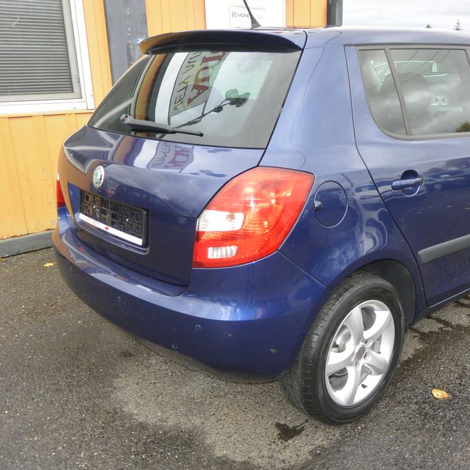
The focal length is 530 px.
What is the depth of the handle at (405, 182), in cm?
195.4
